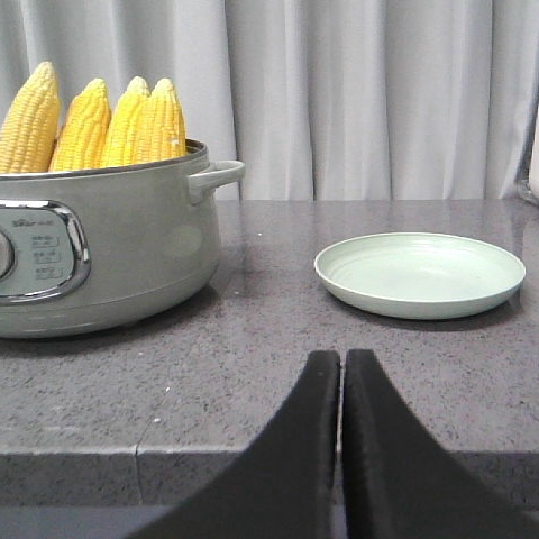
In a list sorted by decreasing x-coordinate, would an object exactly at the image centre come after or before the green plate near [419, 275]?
after
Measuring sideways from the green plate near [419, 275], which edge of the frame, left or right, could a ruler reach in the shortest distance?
right
